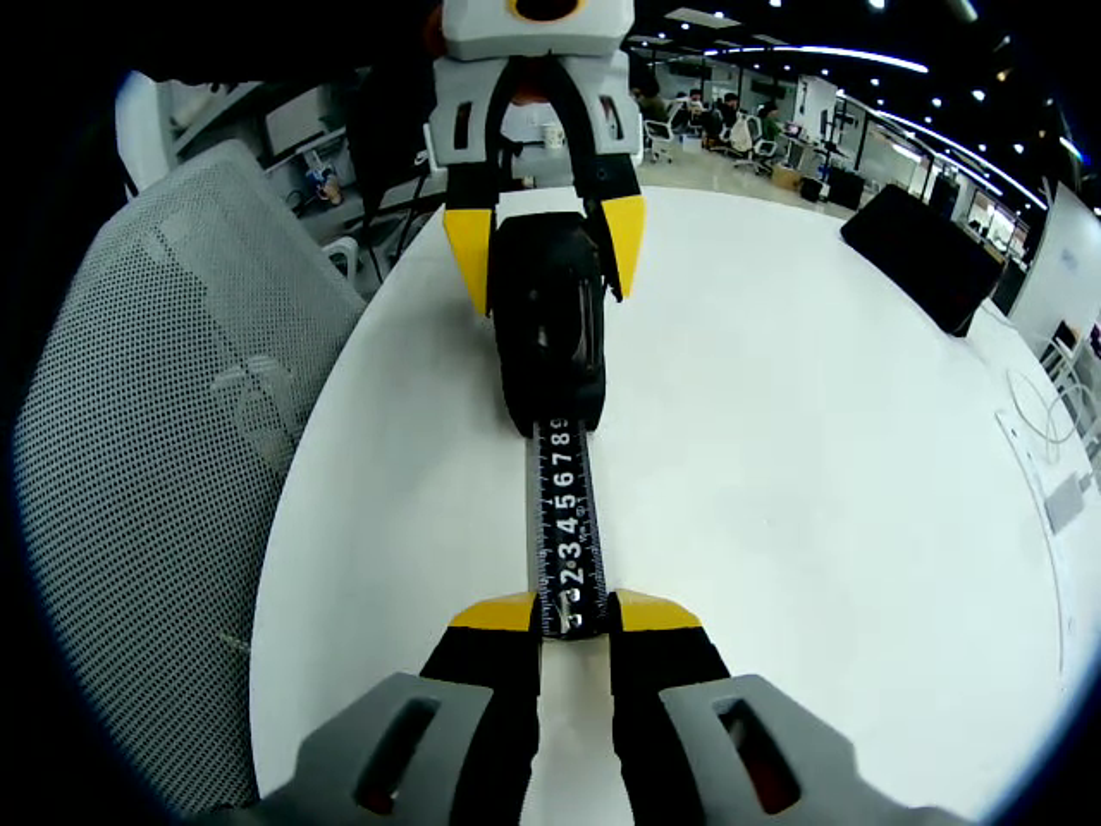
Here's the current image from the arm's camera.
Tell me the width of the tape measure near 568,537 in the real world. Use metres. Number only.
0.022
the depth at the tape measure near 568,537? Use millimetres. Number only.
132
